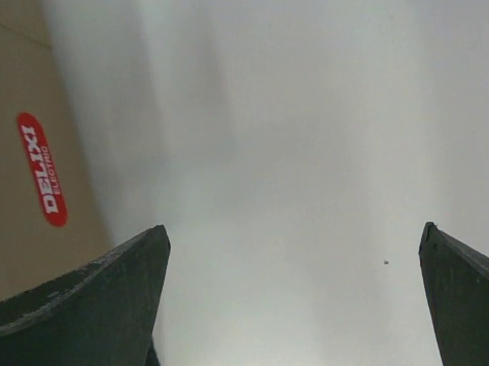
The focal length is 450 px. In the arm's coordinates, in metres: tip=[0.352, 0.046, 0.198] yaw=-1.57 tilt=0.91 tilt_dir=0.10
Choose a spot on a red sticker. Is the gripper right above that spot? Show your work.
Red sticker: at (41, 169)
Spot straight below the gripper: (326, 212)
Error right in the picture ≈ -0.182 m
Error up in the picture ≈ 0.030 m
Picture right, in the arm's axes = (cos(yaw), sin(yaw)) = (cos(-1.57), sin(-1.57)) = (0.001, -1.000)
Picture up, in the arm's axes = (-sin(yaw), cos(yaw)) = (1.000, 0.001)
Move = error right · picture right + error up · picture up = -0.182 · (0.001, -1.000) + 0.030 · (1.000, 0.001) = (0.030, 0.182) m
Target = tip + move = (0.352, 0.046) + (0.030, 0.182) = (0.382, 0.228) m
Distance to move = √(0.030² + 0.182²) = 0.184 m
Lined up (within 0.02 m)? 0.184 ≥ 0.02, so no
